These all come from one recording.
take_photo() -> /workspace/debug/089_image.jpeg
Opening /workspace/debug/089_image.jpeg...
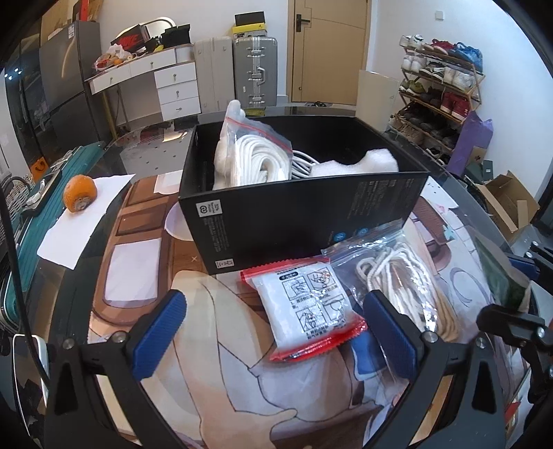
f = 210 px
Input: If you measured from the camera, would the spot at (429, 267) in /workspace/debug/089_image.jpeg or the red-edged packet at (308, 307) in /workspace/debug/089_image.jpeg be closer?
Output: the red-edged packet at (308, 307) in /workspace/debug/089_image.jpeg
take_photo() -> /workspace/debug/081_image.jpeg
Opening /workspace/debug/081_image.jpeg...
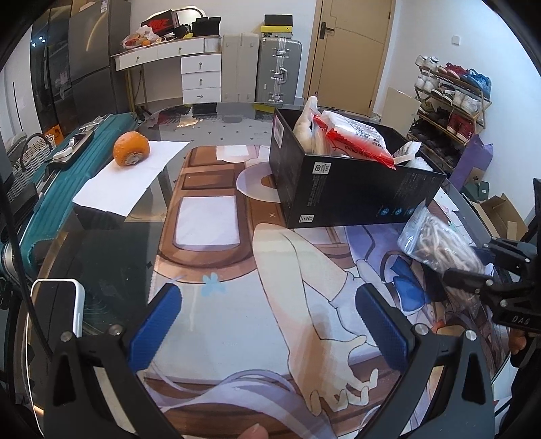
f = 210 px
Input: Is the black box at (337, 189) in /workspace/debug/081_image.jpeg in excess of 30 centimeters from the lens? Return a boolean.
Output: false
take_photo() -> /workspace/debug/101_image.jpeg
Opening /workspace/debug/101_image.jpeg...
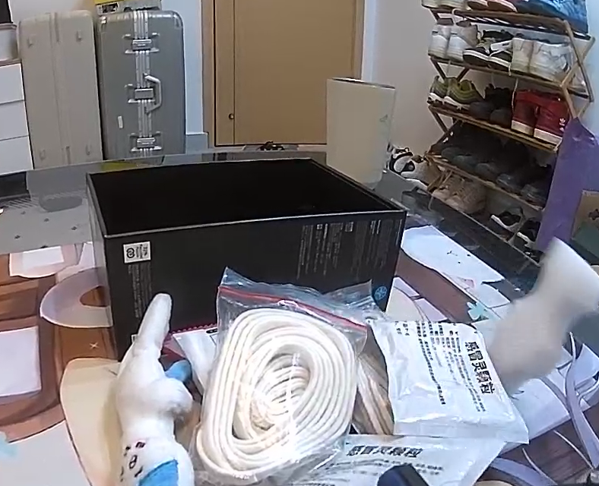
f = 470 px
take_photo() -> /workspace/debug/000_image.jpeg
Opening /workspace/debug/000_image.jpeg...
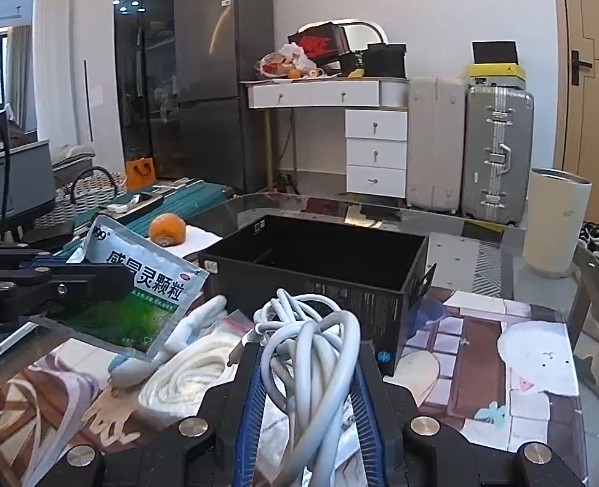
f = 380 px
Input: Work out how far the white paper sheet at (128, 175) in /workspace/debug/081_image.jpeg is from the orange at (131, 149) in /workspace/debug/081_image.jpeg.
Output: 3.6 centimeters
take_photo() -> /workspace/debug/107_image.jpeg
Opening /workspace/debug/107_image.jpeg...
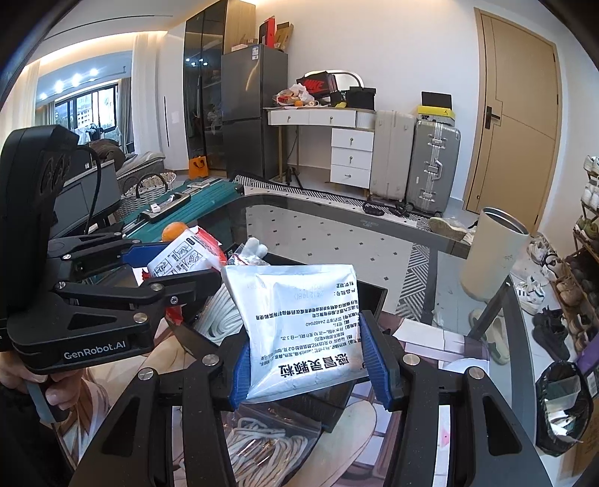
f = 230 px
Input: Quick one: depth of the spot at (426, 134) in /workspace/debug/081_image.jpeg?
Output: 123.0 centimeters
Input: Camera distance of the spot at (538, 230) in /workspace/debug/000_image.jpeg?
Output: 40.5 centimeters
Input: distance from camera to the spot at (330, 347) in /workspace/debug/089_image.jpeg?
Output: 10.6 centimeters
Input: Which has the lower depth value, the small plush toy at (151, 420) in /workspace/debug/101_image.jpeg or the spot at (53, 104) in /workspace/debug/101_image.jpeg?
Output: the small plush toy at (151, 420) in /workspace/debug/101_image.jpeg
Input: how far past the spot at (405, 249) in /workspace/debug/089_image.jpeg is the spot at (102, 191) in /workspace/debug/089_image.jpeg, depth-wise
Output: 8.5 centimeters
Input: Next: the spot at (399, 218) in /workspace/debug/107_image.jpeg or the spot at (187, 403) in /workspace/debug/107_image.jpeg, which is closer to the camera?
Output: the spot at (187, 403) in /workspace/debug/107_image.jpeg
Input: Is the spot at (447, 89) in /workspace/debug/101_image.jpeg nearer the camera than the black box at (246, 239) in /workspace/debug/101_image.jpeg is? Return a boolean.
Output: false
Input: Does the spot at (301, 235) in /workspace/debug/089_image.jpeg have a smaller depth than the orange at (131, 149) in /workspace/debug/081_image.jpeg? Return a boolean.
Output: true
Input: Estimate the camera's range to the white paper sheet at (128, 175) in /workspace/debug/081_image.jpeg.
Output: 22.5 centimeters
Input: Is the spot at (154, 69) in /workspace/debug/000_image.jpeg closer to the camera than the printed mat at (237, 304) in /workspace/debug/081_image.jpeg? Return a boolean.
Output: false
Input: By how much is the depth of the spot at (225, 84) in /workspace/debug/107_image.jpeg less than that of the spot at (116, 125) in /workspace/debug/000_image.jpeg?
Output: 122.0 centimeters
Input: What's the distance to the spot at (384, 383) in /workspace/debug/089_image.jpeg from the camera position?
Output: 9.6 centimeters
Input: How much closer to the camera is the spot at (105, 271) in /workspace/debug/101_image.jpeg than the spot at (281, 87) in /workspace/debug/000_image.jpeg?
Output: 185.1 centimeters
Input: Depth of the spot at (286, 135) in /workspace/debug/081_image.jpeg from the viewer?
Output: 17.3 centimeters
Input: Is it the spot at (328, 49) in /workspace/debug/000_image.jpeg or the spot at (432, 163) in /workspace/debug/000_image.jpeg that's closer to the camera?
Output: the spot at (432, 163) in /workspace/debug/000_image.jpeg
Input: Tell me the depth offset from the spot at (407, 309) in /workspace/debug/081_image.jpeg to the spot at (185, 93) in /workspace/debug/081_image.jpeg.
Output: 129.5 centimeters
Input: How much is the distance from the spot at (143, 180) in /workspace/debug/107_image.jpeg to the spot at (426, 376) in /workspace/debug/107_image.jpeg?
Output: 120.3 centimeters
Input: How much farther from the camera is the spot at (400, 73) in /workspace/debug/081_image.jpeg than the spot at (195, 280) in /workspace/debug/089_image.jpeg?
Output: 133.8 centimeters
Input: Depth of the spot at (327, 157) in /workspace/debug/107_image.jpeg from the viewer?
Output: 221.1 centimeters
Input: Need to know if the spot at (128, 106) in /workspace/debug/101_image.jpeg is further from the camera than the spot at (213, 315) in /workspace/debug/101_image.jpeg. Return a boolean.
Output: true
